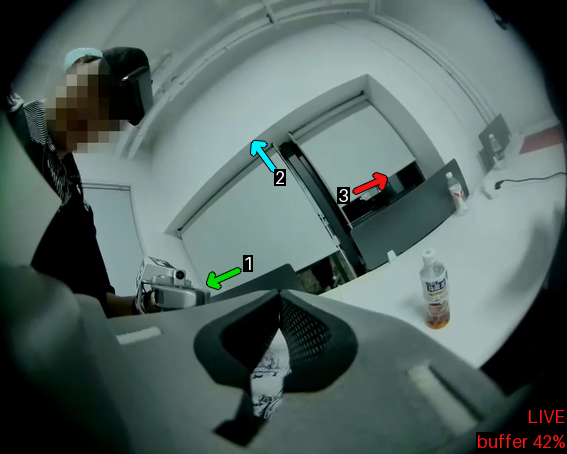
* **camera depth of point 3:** 730 mm
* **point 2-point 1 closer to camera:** point 2
